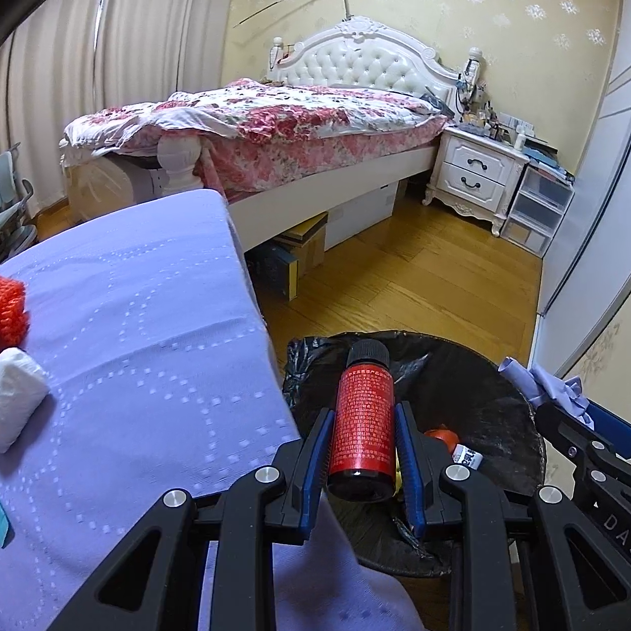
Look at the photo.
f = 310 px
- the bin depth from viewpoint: 34.9 centimetres
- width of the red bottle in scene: 2.2 centimetres
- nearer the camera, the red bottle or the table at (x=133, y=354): the red bottle
